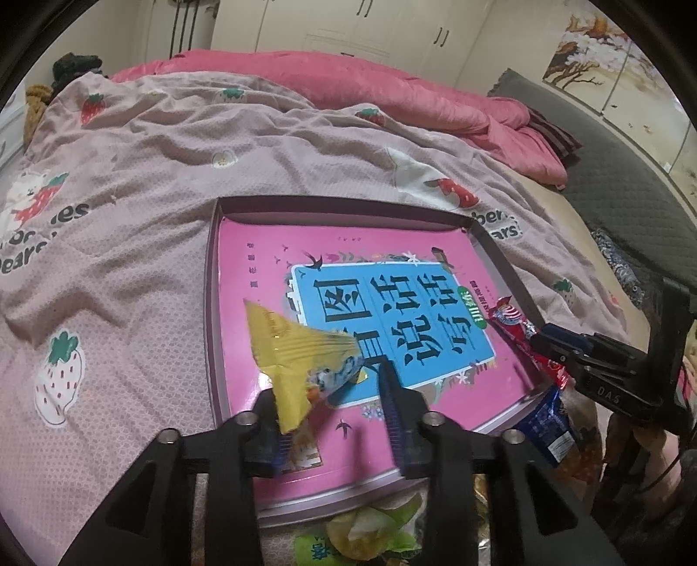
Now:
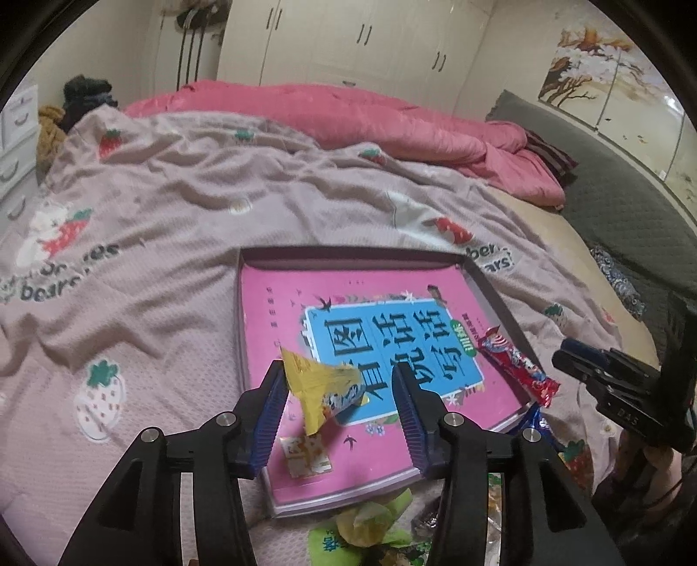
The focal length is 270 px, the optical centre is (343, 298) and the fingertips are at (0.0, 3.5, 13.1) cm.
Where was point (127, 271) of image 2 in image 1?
[94, 231]
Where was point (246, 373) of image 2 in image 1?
[216, 341]
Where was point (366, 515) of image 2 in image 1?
[366, 527]
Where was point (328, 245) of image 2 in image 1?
[320, 196]
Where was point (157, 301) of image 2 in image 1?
[122, 260]
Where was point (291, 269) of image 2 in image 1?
[277, 223]
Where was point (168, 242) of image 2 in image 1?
[142, 198]
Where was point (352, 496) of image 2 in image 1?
[347, 498]
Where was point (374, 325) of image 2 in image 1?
[373, 287]
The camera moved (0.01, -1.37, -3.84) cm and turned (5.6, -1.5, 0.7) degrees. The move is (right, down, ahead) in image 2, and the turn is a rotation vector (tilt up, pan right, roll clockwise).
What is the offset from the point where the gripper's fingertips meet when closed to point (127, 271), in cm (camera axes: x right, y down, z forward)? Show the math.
In image 1: (94, 231)
Lens distortion: too large to triangulate
Estimated depth: about 19.9 cm
Right of the camera: about -20.9 cm
Down from the camera: about -2.6 cm
Offset = (right, down, depth) - fingertips = (-20.9, -2.6, 19.9) - (0.0, 3.5, 13.1) = (-20.9, -6.1, 6.8) cm
Between the fingers? no
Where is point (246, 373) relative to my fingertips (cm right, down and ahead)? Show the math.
In image 1: (216, 341)
Lens distortion: too large to triangulate
Estimated depth: about 17.9 cm
Right of the camera: about -6.9 cm
Down from the camera: about 5.4 cm
Offset = (right, down, depth) - fingertips = (-6.9, 5.4, 17.9) - (0.0, 3.5, 13.1) = (-6.9, 1.9, 4.8) cm
Between the fingers? no
